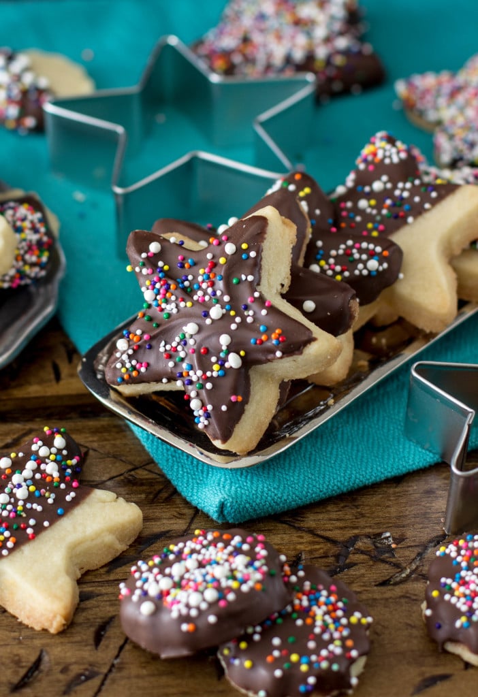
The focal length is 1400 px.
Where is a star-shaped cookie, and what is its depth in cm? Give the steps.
Location: (220, 327)
Endpoints: (216, 237), (229, 448)
Size in pixels = √((229 − 216)² + (448 − 237)²) = 211 px
Actual size ≈ 5.9 cm
Depth = focal length × actual size ÷ size in pixels = 1400 × 5.9 ÷ 211 = 39.1 cm
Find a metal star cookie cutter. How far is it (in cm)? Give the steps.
Location: (195, 121)
Endpoints: (51, 152), (314, 96)
Size in pixels = √((314 − 51)² + (152 − 96)²) = 269 px
Actual size ≈ 10.0 cm
Depth = focal length × actual size ÷ size in pixels = 1400 × 10.0 ÷ 269 = 52.0 cm
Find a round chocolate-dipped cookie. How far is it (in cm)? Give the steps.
Location: (202, 591)
Endpoints: (121, 623), (284, 559)
Size in pixels = √((284 − 121)² + (623 − 559)²) = 175 px
Actual size ≈ 4.4 cm
Depth = focal length × actual size ÷ size in pixels = 1400 × 4.4 ÷ 175 = 35.2 cm
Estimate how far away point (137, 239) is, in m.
0.398
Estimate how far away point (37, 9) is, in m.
0.582
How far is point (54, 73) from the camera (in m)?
0.543
